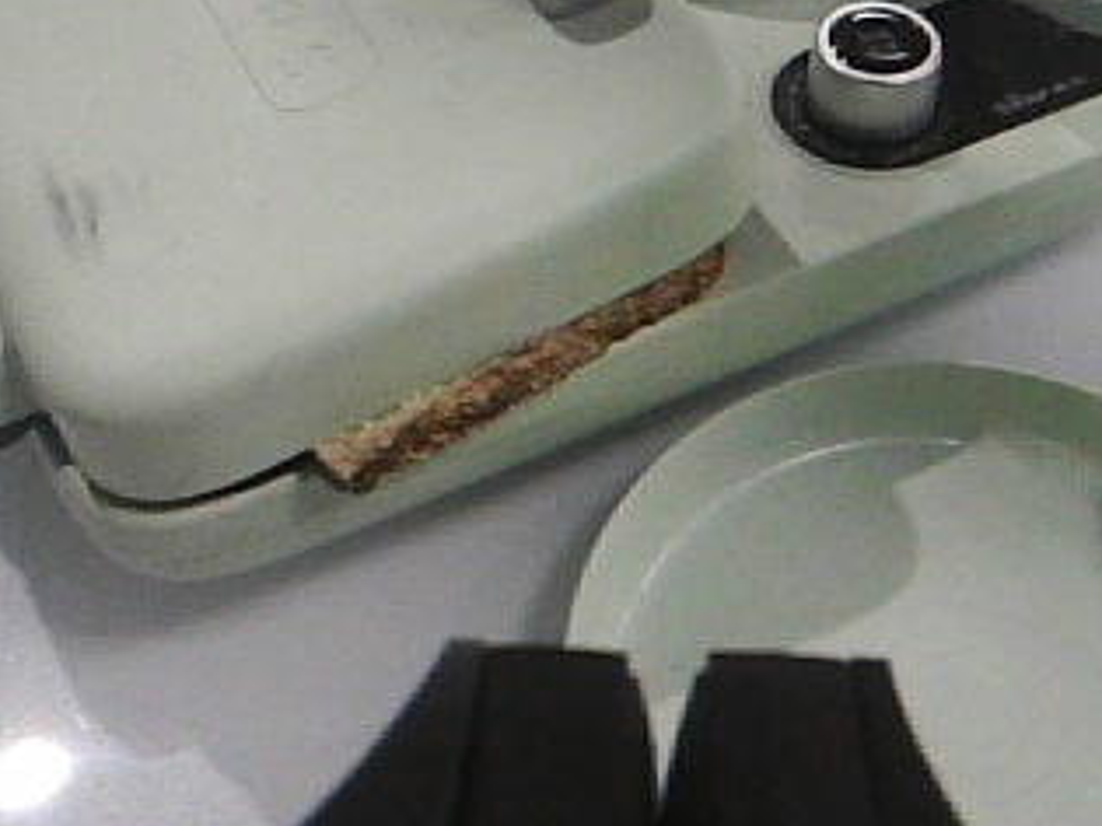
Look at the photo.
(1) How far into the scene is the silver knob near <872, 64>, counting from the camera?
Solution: The silver knob near <872, 64> lies at roughly 431 mm from the camera.
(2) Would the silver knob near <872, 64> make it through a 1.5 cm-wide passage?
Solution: nope
